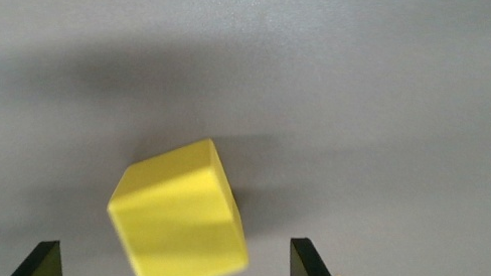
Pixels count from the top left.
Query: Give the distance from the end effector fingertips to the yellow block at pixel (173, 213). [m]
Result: Distance is 0.015 m.
